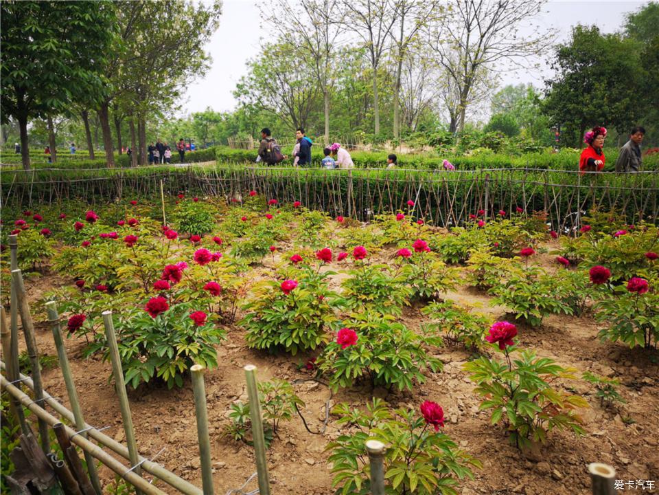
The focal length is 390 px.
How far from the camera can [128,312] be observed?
3119mm

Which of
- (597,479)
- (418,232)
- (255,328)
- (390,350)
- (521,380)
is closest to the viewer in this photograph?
(597,479)

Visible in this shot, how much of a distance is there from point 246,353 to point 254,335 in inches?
10.0

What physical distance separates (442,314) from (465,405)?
82cm

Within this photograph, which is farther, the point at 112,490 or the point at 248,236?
the point at 248,236

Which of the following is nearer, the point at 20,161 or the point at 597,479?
the point at 597,479

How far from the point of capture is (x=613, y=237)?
479 cm

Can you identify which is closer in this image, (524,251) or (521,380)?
(521,380)

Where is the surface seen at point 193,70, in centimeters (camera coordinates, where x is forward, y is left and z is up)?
(1895, 656, 855)

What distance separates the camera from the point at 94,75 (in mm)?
9352

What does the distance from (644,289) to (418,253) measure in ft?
7.34

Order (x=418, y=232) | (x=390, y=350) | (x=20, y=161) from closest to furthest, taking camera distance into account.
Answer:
(x=390, y=350), (x=418, y=232), (x=20, y=161)

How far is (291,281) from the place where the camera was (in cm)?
299

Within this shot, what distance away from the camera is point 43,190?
9.59 meters

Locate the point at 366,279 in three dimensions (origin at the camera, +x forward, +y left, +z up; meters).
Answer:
(3.71, -0.35, -0.30)

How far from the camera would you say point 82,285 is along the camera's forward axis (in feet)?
12.6

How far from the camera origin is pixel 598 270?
9.91 ft

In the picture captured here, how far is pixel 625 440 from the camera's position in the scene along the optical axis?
2.45 m

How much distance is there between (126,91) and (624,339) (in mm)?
18644

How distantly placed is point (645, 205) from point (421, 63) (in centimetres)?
2153

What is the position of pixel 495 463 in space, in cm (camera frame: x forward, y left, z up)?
(232, -99, -127)

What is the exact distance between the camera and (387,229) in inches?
253

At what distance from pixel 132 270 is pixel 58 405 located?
2.14m
